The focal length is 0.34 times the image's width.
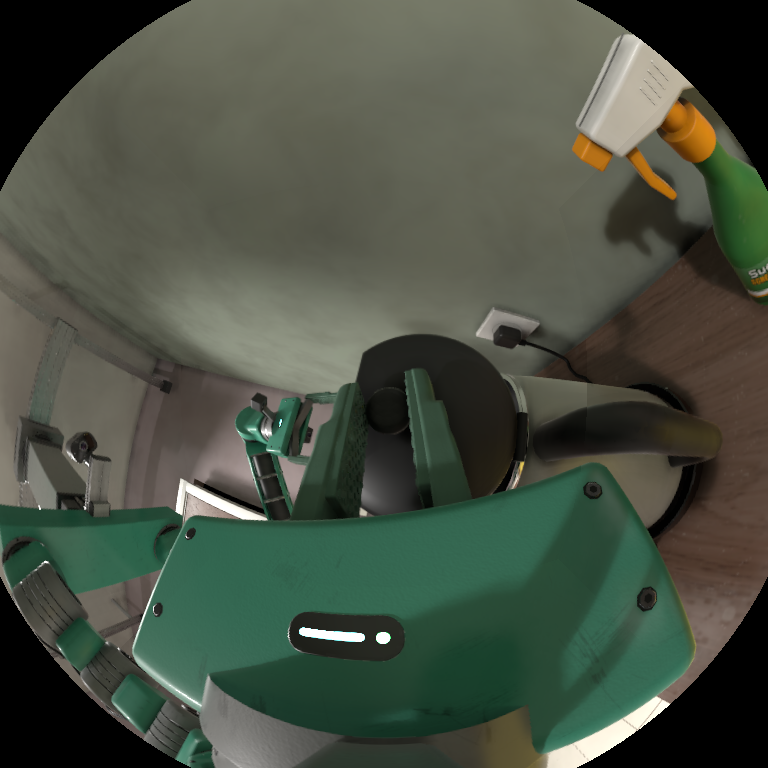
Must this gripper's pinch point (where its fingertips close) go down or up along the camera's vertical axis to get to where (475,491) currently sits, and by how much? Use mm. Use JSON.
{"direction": "down", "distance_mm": 59}

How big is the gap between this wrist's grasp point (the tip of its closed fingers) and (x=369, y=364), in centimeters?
2.1

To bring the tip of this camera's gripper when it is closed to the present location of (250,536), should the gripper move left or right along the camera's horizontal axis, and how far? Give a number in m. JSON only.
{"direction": "left", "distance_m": 0.031}

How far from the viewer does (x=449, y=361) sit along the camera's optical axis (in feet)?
0.490

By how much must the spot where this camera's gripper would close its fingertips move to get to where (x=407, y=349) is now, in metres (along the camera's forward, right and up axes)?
(0.012, 0.013, 0.020)

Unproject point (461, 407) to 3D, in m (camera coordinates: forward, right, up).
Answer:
(0.137, 0.042, -0.013)

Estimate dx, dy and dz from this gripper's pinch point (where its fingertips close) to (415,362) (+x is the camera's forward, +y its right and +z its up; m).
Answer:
(0.006, 0.017, 0.011)

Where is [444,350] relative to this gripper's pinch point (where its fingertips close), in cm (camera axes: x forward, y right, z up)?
(0.7, 3.5, 1.9)

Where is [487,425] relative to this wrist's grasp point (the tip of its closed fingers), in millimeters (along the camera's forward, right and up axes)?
(-14, 55, -24)

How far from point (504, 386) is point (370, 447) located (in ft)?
0.279

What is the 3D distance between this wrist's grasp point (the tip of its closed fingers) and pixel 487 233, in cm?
21.7

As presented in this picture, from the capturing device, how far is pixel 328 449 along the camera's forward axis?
0.286ft

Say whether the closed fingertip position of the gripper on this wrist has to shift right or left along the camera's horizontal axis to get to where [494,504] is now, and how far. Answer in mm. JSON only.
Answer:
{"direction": "right", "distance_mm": 19}

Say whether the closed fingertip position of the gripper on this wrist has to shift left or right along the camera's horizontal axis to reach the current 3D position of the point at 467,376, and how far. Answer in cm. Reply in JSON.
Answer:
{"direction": "right", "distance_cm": 4.7}

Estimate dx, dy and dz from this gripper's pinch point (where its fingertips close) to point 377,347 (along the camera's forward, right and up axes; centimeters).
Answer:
(1.9, -0.5, 2.2)

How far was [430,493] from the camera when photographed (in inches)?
2.66

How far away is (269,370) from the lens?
3.105 feet

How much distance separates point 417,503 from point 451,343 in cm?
9.6

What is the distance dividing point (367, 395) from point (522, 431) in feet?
0.304

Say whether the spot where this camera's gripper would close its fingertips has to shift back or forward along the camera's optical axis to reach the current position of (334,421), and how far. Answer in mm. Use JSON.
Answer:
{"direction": "back", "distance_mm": 45}
